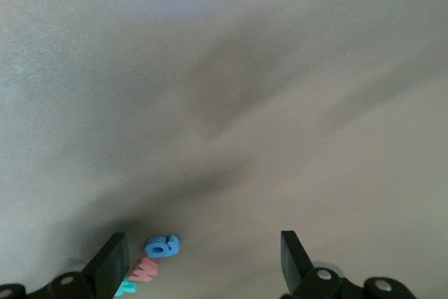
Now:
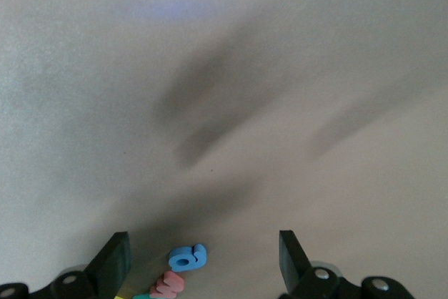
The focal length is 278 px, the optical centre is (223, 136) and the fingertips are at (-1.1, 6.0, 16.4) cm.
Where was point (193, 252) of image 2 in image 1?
[167, 242]
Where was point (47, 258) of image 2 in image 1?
[38, 241]
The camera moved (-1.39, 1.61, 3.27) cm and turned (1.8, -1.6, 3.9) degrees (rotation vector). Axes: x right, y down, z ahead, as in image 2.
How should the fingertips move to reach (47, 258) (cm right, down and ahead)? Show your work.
Match in image 1: (38, 241)
Lens distortion: small
Without the rotation = (38, 241) rotated by (-1.8, 1.6, -3.9) degrees = (54, 261)
Parallax in x = 54 - 47 = 7 px, too small to triangulate
Depth by eye ≈ 23.4 cm
Right of the camera ≈ -15.0 cm
Down from the camera ≈ 10.4 cm
Offset = (right, down, depth) - fingertips = (-15.0, 10.4, 23.4) - (-1.1, 6.0, 16.4) = (-13.9, 4.4, 7.0) cm
Between the fingers? no
